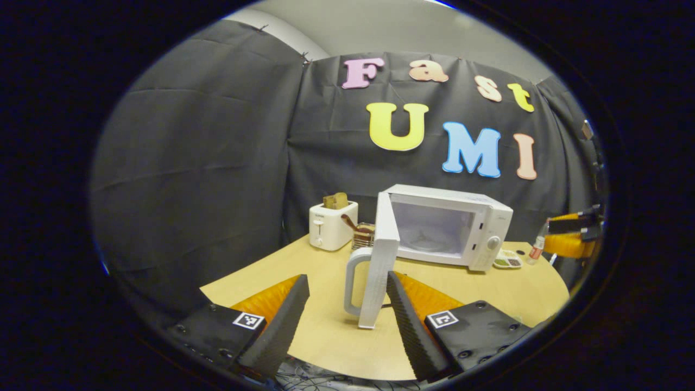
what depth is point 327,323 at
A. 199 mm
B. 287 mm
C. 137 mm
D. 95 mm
B. 287 mm
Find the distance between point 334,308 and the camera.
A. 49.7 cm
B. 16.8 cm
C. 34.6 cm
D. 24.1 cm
C. 34.6 cm
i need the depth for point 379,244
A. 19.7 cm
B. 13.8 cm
A. 19.7 cm
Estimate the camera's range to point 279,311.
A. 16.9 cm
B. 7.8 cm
B. 7.8 cm
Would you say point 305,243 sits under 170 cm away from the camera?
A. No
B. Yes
B. Yes
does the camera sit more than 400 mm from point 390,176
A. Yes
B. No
A. Yes
